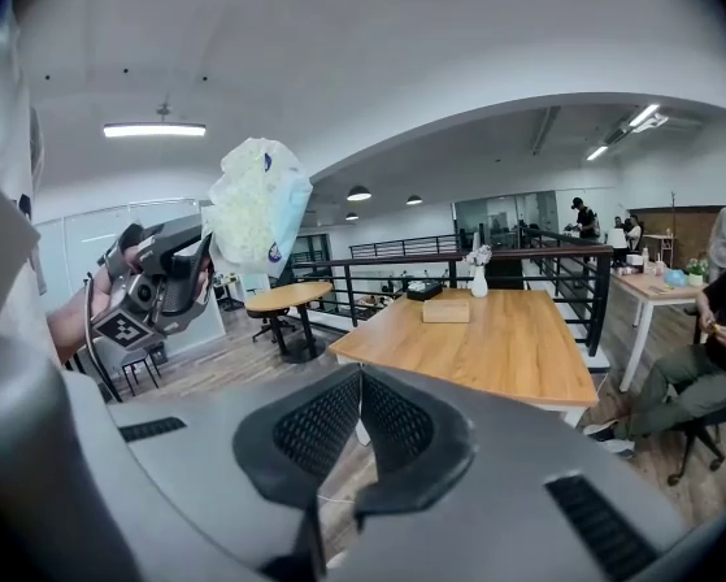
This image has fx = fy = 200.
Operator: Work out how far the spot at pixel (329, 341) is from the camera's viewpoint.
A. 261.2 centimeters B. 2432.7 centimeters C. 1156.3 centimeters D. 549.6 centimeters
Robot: A.
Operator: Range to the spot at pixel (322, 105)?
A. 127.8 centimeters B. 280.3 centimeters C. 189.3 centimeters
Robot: C.
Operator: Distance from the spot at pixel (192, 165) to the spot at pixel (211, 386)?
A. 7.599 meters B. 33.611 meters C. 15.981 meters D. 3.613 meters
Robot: D.
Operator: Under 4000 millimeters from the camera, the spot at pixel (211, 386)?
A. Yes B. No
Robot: A.
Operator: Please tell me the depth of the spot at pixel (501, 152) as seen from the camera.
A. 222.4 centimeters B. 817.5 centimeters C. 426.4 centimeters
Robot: C.
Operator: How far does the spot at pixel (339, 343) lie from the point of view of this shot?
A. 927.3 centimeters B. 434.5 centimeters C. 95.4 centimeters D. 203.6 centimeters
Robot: C.
